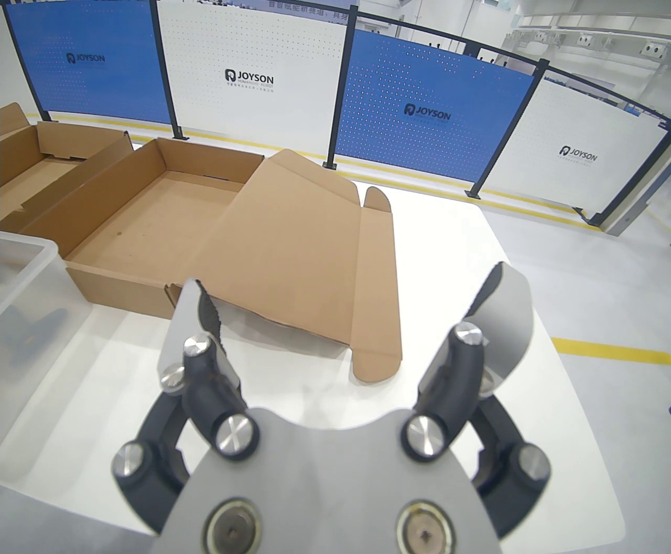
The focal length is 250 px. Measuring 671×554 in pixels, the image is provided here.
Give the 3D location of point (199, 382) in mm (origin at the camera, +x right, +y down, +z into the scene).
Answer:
(-39, 34, 71)

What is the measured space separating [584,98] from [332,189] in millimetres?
2715

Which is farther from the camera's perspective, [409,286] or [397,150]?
[397,150]

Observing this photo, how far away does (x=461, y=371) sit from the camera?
71 millimetres

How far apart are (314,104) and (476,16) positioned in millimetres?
1704

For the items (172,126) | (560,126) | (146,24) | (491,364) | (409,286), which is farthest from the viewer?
(172,126)

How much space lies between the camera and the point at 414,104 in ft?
6.716

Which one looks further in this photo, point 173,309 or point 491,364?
point 173,309

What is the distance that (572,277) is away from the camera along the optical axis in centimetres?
184.6

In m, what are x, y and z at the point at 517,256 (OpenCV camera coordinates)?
(1.426, -0.076, 1.908)

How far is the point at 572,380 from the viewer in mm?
1242

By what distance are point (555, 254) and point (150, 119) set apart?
3.867 meters

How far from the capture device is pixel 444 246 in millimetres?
472

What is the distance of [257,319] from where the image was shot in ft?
1.021

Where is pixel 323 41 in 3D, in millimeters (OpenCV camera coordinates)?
(-83, -1685, 1802)

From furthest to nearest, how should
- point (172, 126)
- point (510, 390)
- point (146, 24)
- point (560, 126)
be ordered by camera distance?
point (172, 126) → point (560, 126) → point (146, 24) → point (510, 390)

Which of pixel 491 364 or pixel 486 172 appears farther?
pixel 486 172

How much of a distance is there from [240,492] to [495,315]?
0.086m

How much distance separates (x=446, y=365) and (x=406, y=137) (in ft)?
8.389

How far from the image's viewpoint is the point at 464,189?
8.353ft

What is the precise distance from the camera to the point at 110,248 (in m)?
0.345

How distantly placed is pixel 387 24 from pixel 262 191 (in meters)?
2.291

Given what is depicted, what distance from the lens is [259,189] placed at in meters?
0.393
